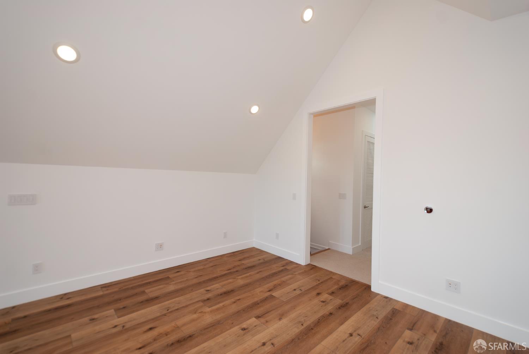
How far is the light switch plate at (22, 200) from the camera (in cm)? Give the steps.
Edges: (7, 200), (36, 199)
Real size ≈ 31.1 cm
Size in the image = sqrt((36 - 7)^2 + (200 - 199)^2) = 29 px
Focal length ≈ 220 px
Distance from the camera = focal length * real size / size in the image = 220 * 31.1 / 29 = 235.9 cm
